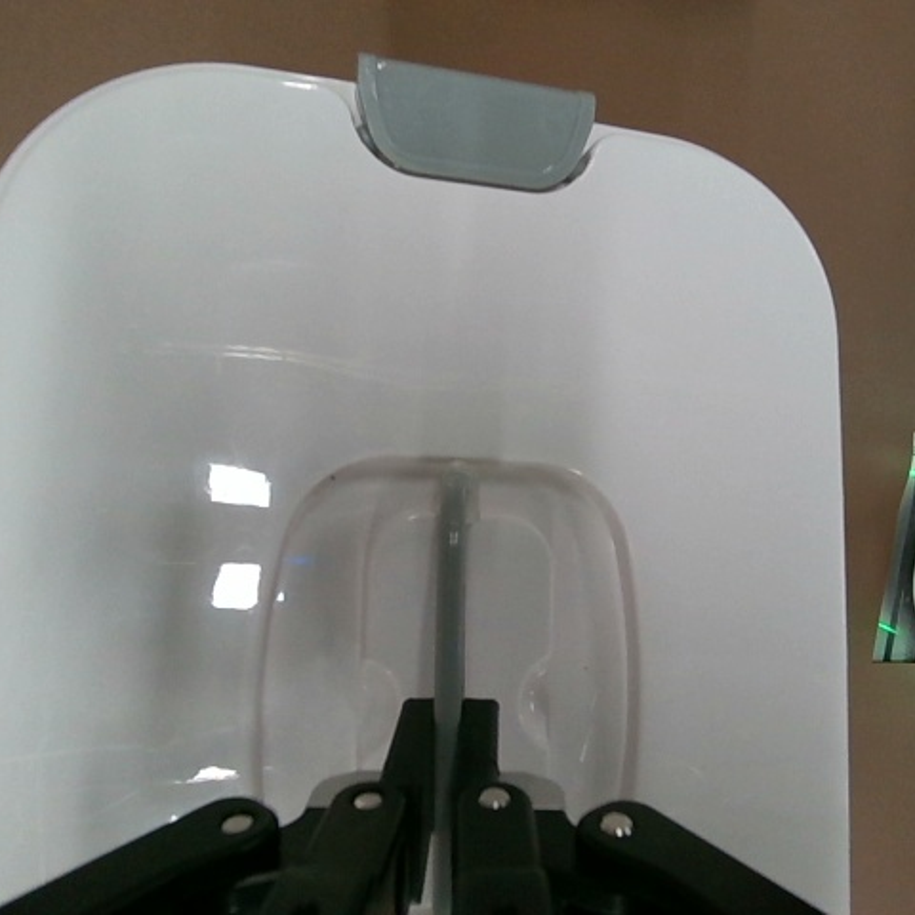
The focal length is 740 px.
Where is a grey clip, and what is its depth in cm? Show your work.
Pixel: (452, 124)
Endpoints: (360, 109), (584, 148)
Size in pixels = √((584 - 360)² + (148 - 109)²) = 227 px
True size ≈ 5.5 cm
Distance from the camera = focal length × true size / size in pixels = 740 × 5.5 / 227 = 17.9 cm
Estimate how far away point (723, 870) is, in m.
0.098
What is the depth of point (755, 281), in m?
0.191
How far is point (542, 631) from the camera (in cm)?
19.8
